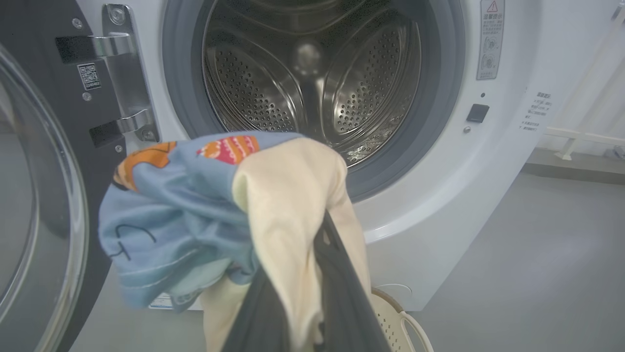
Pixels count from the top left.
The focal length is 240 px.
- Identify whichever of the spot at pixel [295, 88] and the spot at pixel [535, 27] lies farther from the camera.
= spot at pixel [295, 88]
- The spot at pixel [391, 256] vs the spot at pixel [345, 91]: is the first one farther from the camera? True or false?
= False
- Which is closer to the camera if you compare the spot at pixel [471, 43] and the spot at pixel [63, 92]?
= spot at pixel [63, 92]
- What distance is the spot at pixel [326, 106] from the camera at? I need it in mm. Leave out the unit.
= 644
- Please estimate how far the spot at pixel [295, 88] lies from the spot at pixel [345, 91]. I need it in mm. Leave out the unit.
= 133
